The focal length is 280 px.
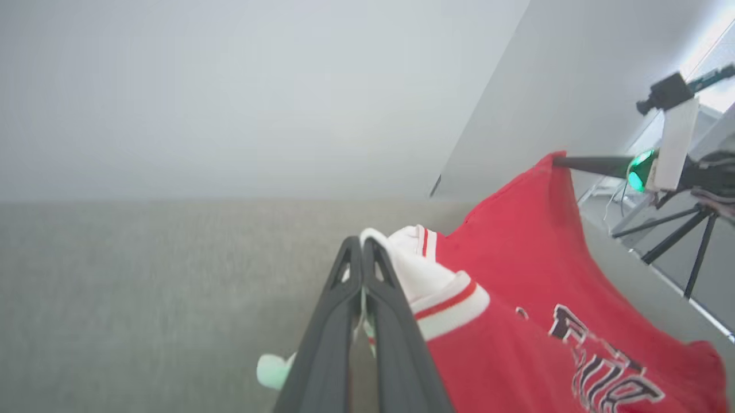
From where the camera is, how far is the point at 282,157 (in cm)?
55.4

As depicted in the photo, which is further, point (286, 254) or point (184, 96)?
point (184, 96)

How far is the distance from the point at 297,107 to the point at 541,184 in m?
0.404

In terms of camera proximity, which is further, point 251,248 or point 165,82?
point 165,82

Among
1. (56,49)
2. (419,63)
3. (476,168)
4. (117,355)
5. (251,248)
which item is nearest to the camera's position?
(117,355)

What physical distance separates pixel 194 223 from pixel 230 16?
30.7 cm

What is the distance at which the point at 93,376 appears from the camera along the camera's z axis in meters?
0.145

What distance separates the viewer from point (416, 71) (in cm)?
52.9

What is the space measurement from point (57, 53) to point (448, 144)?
2.296 feet

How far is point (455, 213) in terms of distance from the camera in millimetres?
377

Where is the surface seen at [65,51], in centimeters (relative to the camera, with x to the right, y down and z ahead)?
(-39.6, -19.1, 34.6)

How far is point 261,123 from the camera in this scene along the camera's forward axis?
498 millimetres

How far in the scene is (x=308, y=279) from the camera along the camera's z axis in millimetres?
230

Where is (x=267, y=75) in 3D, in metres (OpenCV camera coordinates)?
(-0.159, -0.196, 0.453)

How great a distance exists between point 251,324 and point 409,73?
491 mm

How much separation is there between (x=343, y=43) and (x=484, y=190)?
0.699 m

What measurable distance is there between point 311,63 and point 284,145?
15.8 centimetres

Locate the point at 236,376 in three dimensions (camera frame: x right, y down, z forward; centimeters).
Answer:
(-7.7, 10.8, 16.4)

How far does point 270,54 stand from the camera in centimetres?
43.5

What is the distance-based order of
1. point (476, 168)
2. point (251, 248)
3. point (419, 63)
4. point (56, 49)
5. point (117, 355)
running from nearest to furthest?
point (117, 355)
point (251, 248)
point (56, 49)
point (419, 63)
point (476, 168)

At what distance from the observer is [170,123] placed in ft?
1.473

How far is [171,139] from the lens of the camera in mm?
464
